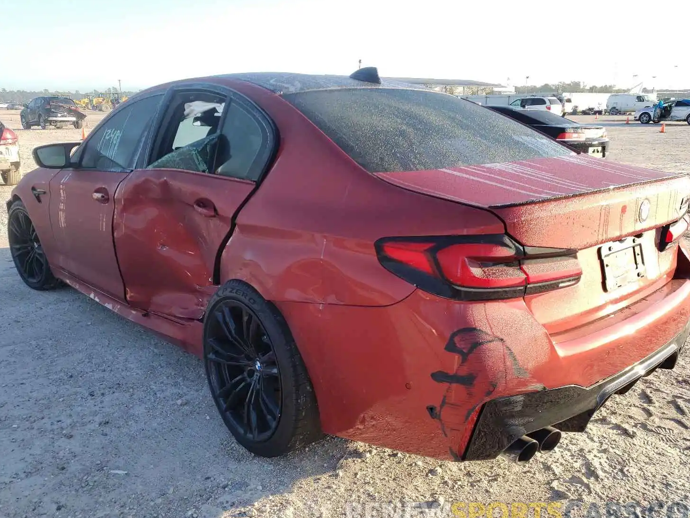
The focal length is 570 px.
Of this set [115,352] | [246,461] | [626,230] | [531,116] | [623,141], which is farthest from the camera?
[623,141]

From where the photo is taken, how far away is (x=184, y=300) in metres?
3.00

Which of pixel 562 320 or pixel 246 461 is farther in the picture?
pixel 246 461

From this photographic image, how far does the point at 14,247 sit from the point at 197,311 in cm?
296

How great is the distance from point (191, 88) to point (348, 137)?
4.20 ft

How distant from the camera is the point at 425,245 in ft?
5.87

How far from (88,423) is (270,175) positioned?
1525 millimetres

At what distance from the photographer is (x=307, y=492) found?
227 cm

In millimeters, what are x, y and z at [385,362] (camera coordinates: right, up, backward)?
(137, -350, -1915)

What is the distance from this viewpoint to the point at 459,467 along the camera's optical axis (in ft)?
7.85

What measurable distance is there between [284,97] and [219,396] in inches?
55.4

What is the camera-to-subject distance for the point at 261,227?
233 cm

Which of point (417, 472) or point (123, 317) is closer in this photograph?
point (417, 472)

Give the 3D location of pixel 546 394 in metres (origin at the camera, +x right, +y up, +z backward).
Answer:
(0.65, -0.44, -1.82)

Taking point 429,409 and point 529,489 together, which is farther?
point 529,489

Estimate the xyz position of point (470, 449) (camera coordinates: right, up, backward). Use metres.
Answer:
(0.41, -0.62, -1.85)

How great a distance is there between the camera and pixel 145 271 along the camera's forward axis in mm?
3181

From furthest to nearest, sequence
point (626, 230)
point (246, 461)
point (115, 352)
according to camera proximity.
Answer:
point (115, 352) → point (246, 461) → point (626, 230)

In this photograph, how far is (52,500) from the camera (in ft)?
7.32

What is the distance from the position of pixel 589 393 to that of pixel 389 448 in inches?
28.7

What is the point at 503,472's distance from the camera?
92.5 inches

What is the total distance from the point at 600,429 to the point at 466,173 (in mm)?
1410

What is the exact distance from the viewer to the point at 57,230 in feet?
13.4
